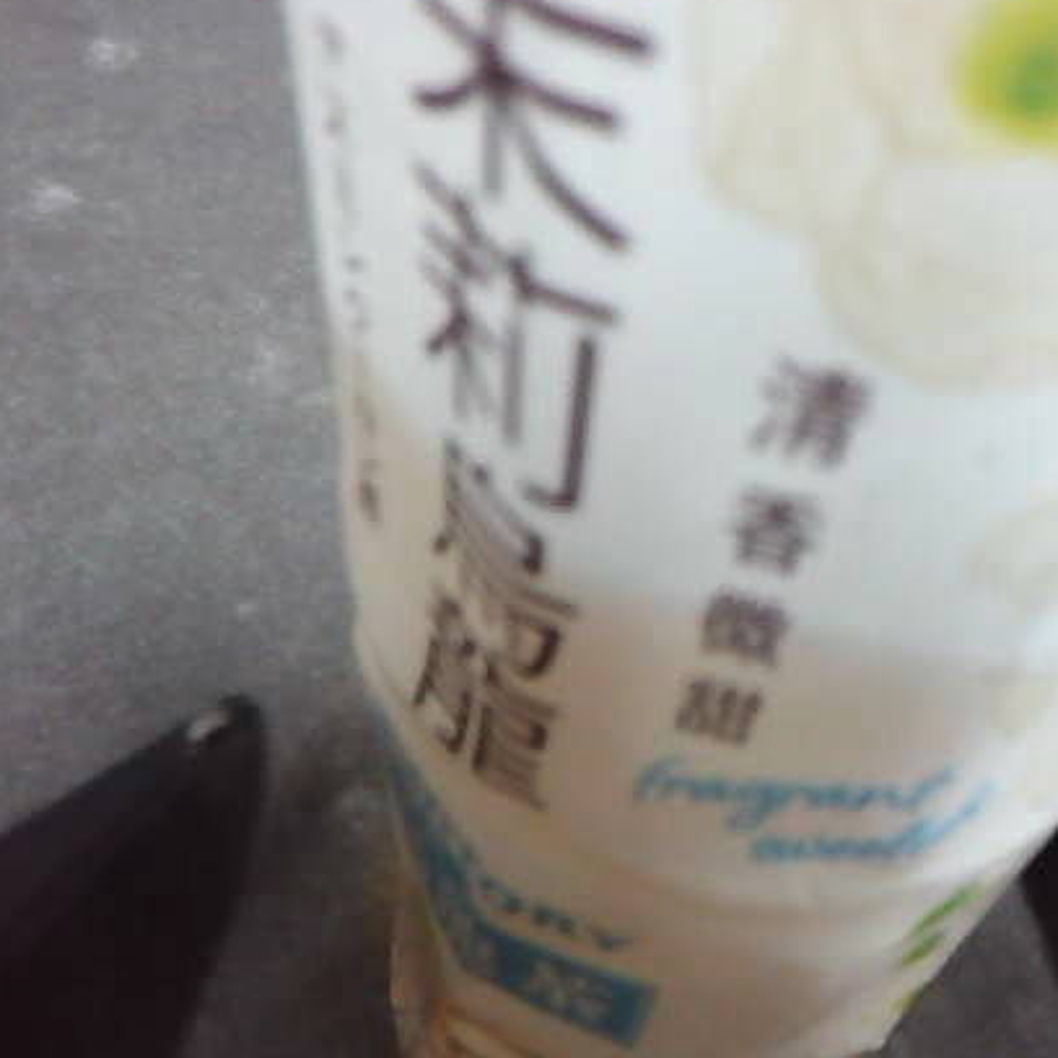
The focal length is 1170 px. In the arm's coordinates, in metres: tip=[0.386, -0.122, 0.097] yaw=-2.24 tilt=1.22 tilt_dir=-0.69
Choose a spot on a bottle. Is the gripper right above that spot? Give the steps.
Bottle: at (820, 468)
Going straight down, the gripper lands at: (610, 1020)
Offset right in the picture ≈ 0.003 m
Offset up in the picture ≈ -0.036 m (measured in the arm's xy plane; from this camera angle, the point appears above the landing spot)
Picture right, in the arm's axes = (cos(yaw), sin(yaw)) = (cos(-2.24), sin(-2.24)) = (-0.620, -0.784)
Picture up, in the arm's axes = (-sin(yaw), cos(yaw)) = (0.784, -0.620)
Move = offset right × picture right + offset up × picture up = 0.003 × (-0.620, -0.784) + (-0.036) × (0.784, -0.620) = (-0.030, 0.020) m
New position = tip + move = (0.386, -0.122) + (-0.030, 0.020) = (0.356, -0.102) m
Distance to move = √((-0.030)² + 0.020²) = 0.036 m
Lined up (within 0.02 m)? 0.036 ≥ 0.02, so no
